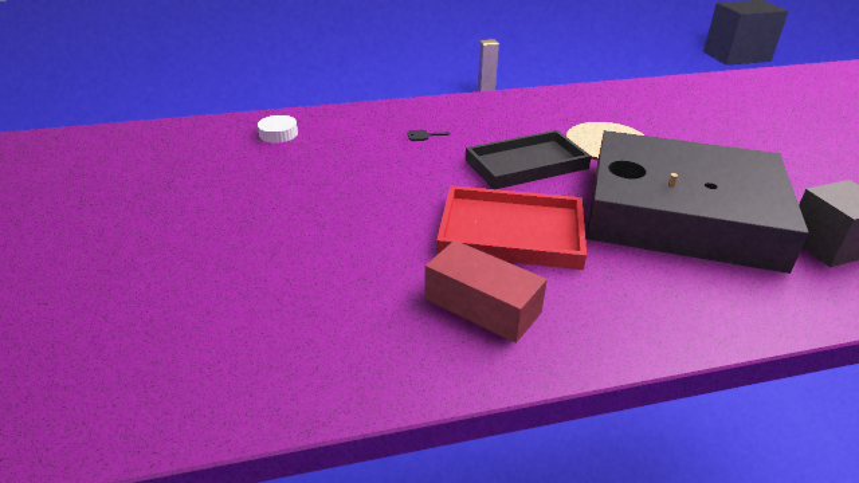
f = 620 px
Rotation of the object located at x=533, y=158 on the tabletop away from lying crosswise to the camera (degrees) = 23
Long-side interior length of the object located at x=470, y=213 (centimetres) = 12
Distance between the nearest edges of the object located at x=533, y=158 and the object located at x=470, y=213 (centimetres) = 3
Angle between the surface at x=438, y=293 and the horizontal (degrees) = 90
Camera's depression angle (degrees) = 36
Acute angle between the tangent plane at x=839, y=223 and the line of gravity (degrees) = 0
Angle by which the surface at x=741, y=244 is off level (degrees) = 90
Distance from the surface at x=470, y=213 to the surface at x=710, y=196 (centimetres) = 23
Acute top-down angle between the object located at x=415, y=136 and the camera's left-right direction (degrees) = 9
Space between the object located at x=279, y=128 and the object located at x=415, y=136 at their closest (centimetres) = 14
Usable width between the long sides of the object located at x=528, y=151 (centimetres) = 6
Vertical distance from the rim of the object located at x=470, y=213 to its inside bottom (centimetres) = 1
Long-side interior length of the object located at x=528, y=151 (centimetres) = 12
